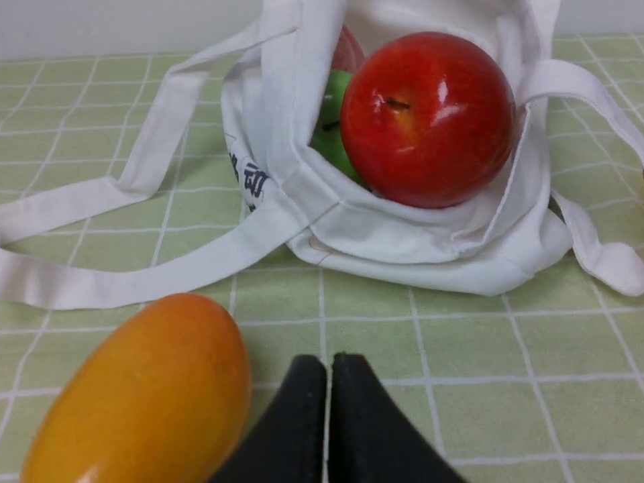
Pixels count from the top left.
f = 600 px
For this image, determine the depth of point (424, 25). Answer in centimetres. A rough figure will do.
That's 41 cm.
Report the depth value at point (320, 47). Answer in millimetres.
Looks like 320 mm.
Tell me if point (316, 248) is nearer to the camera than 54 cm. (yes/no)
yes
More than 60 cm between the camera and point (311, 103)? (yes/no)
no
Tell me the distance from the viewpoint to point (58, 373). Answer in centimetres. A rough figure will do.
Estimated at 28 cm.
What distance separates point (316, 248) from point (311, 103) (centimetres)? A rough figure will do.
roughly 7 cm
